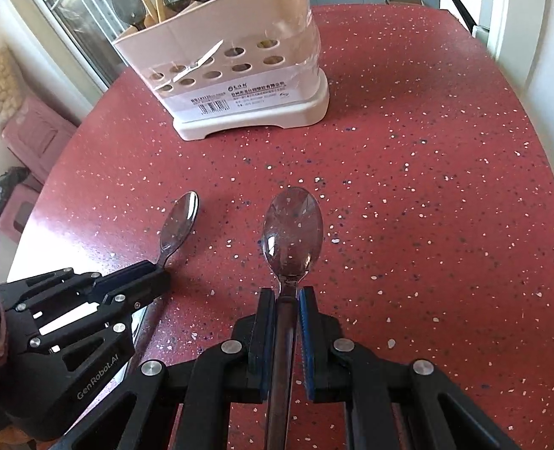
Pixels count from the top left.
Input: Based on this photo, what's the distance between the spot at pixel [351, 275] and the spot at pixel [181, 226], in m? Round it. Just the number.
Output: 0.13
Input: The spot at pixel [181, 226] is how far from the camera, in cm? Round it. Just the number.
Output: 19
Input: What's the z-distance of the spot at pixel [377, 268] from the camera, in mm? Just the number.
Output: 147
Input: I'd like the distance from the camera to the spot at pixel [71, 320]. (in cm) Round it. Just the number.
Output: 19
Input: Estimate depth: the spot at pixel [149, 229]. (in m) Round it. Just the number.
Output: 0.21
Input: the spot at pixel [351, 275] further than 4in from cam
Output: yes
